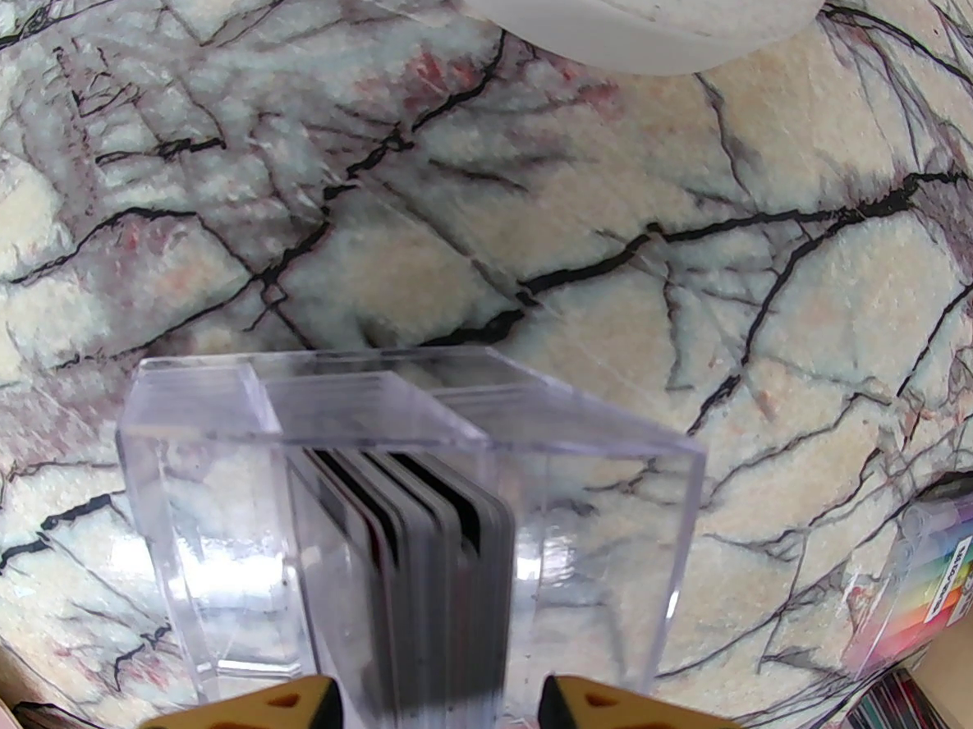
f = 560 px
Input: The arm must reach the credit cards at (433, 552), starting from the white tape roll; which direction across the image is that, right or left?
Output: Left
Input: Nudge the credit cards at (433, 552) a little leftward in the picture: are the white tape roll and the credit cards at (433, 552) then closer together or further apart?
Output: Further apart
